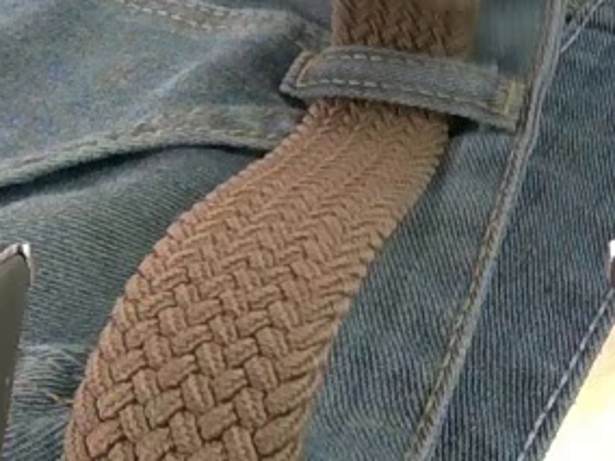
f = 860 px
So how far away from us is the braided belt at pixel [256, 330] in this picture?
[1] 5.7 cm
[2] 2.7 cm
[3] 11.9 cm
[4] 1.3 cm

3

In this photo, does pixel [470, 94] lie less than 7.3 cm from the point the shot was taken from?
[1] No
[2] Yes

1

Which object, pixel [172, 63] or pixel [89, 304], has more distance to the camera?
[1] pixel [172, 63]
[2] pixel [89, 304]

1

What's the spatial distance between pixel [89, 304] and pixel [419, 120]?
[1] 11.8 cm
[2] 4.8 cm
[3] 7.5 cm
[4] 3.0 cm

3

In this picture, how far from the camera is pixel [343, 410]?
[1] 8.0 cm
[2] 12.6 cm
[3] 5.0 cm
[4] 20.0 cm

2

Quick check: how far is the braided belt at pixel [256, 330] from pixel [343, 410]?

1.9 cm

